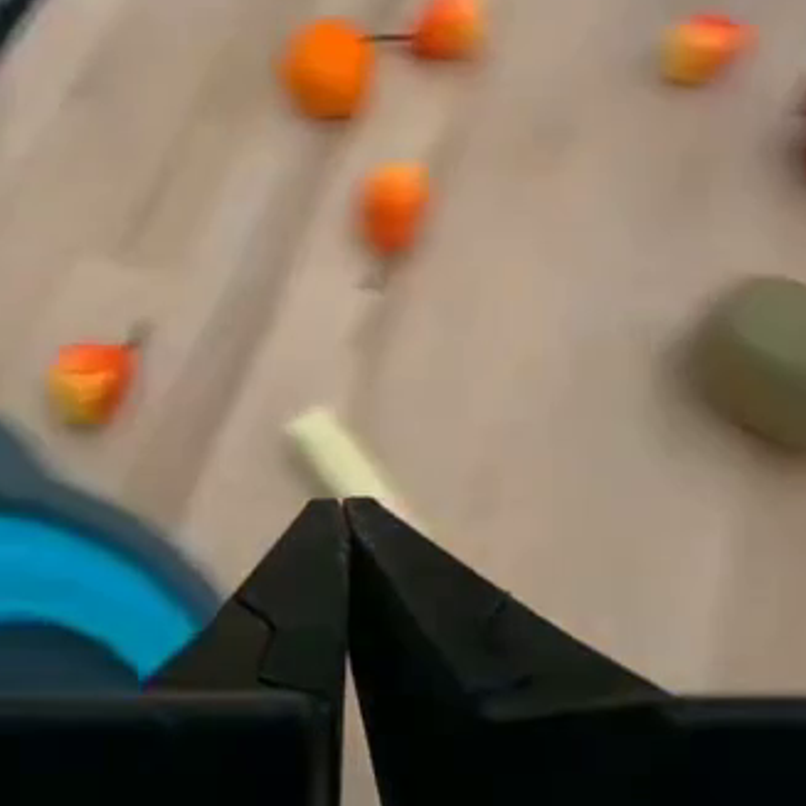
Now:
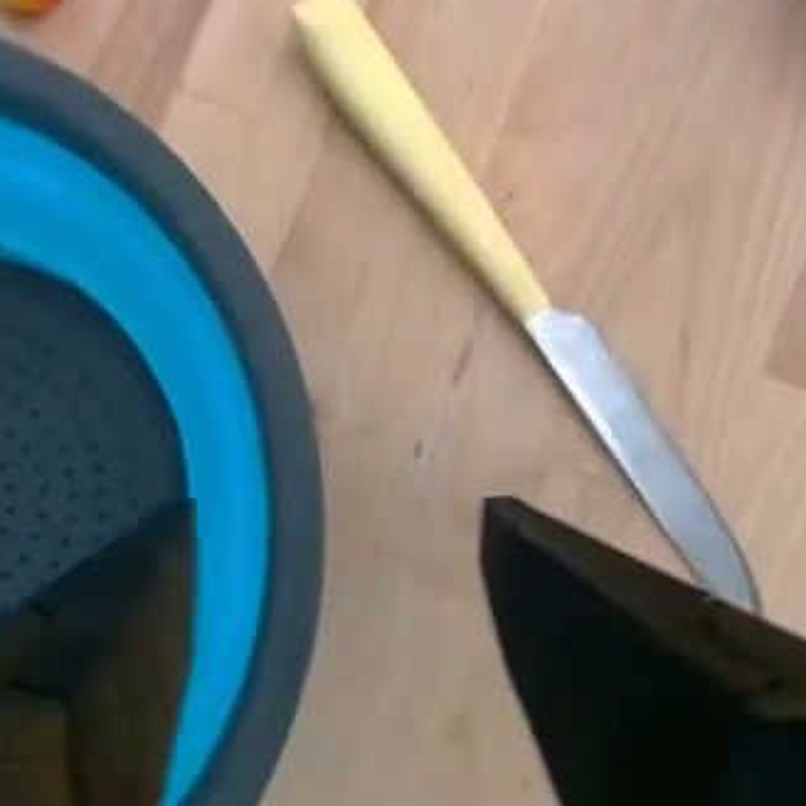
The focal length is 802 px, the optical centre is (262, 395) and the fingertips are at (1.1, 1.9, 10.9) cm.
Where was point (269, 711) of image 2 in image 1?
out of view
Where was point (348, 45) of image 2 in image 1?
[335, 458]
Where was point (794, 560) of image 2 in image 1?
out of view
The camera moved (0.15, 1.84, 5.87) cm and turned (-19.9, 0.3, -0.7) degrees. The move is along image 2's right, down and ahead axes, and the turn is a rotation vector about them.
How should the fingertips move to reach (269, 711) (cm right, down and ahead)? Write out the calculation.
Same point in image 1: out of view, so can't triangulate
Depth ≈ 14.4 cm
Right of the camera = (x - centre x) · depth / focal length = (269 - 262) · 14.4 / 802 = 0.1 cm
Down from the camera = (y - centre y) · depth / focal length = (711 - 395) · 14.4 / 802 = 5.7 cm
Offset = (right, down, depth) - fingertips = (0.1, 5.7, 14.4) - (1.1, 1.9, 10.9) = (-1.0, 3.8, 3.5) cm
Between the fingers? no
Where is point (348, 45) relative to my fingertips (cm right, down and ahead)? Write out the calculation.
Same point in image 1: (335, 458)
Lens distortion: small
Without the rotation = (335, 458) rotated by (19.9, -0.3, 0.7) degrees = (334, 175)
Disparity in y = 175 - 45 = 130 px
Pixels from centre = 175 - 395 = -220 px
Depth = (focal length · move down - pixels from centre · move ahead) / disparity = (802 · 1.84 - (-220) · 5.87) / 130 = (1475.68 - (-1291.4)) / 130 = 2767.08 / 130 = 21.3 cm
Right of the camera = (x - centre x) · depth / focal length = (348 - 262) · 21.3 / 802 = 2.3 cm
Down from the camera = (y - centre y) · depth / focal length = (45 - 395) · 21.3 / 802 = -9.3 cm
Offset = (right, down, depth) - fingertips = (2.3, -9.3, 21.3) - (1.1, 1.9, 10.9) = (1.2, -11.2, 10.4) cm
Between the fingers? no
